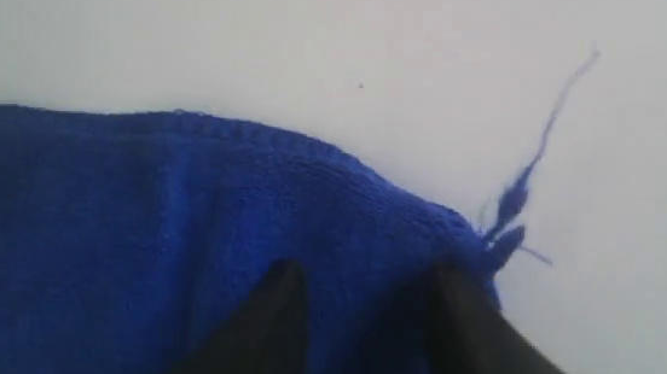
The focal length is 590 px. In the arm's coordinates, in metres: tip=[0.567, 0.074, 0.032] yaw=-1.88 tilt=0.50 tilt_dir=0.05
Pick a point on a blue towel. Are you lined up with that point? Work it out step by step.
Blue towel: pixel (129, 228)
Going straight down, the gripper lands at: (366, 302)
Error right in the picture ≈ -0.054 m
Error up in the picture ≈ 0.015 m
Picture right, in the arm's axes = (cos(yaw), sin(yaw)) = (cos(-1.88), sin(-1.88)) = (-0.304, -0.953)
Picture up, in the arm's axes = (-sin(yaw), cos(yaw)) = (0.953, -0.304)
Move = error right × picture right + error up × picture up = -0.054 × (-0.304, -0.953) + 0.015 × (0.953, -0.304) = (0.031, 0.047) m
Goal = tip + move = (0.567, 0.074) + (0.031, 0.047) = (0.598, 0.121) m
Length of the move = √(0.031² + 0.047²) = 0.056 m
Lined up (within 0.02 m)? 0.056 ≥ 0.02, so no
